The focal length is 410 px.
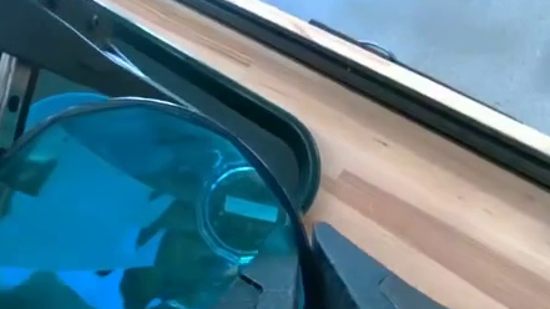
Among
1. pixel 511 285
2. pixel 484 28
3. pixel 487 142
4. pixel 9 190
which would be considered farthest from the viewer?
pixel 484 28

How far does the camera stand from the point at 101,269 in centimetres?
10.6

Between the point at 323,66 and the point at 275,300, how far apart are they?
0.367 m

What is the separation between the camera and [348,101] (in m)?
0.396

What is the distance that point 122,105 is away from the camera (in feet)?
0.343

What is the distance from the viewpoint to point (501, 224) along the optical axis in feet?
1.077

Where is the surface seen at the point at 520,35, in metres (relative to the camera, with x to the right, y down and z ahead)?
(0.777, -0.376, 1.313)

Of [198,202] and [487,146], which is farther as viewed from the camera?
[487,146]

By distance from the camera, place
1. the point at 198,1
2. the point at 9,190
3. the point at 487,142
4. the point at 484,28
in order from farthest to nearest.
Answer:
the point at 484,28
the point at 198,1
the point at 487,142
the point at 9,190

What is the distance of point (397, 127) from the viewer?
0.376 metres

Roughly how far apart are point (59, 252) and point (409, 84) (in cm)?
33.3

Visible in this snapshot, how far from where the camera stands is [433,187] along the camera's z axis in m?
0.350

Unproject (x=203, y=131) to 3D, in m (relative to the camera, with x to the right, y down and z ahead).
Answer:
(-0.019, -0.006, 0.106)

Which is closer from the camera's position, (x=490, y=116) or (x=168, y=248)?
(x=168, y=248)

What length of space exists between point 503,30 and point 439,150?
120.1 centimetres

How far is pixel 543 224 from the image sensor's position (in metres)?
0.322

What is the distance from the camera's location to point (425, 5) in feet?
4.687

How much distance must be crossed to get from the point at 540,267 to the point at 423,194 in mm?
101

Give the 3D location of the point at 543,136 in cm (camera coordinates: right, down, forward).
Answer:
(21.9, -1.4, 33.6)

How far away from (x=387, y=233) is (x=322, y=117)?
125mm

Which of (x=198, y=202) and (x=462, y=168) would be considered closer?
(x=198, y=202)

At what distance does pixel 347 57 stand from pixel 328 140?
0.083 metres

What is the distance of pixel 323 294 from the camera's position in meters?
0.081
